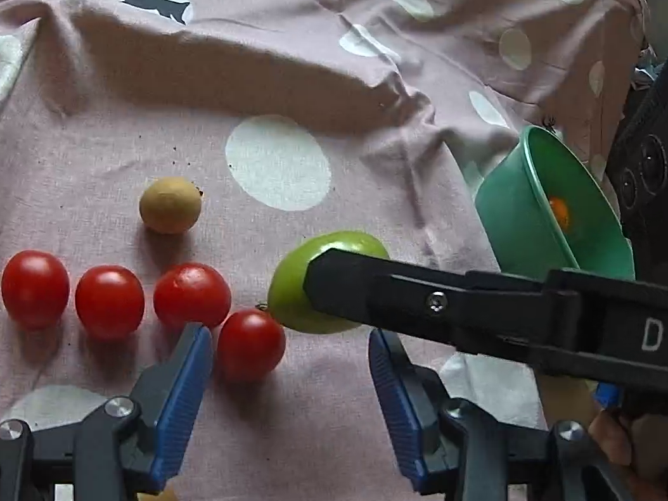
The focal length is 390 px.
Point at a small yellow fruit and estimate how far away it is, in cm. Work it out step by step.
Pixel: (170, 206)
Edges: (170, 177), (170, 234)
Apparent size = 234 - 177 = 57 px
Actual size ≈ 2.4 cm
Depth = focal length * actual size / apparent size = 390 * 2.4 / 57 = 16.4 cm
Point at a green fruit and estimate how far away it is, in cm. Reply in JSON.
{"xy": [286, 297], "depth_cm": 11.9}
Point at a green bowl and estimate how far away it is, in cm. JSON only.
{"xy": [511, 200], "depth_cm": 22.3}
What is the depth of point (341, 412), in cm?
16.2
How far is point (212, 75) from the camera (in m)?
0.21
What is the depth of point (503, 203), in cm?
23.2
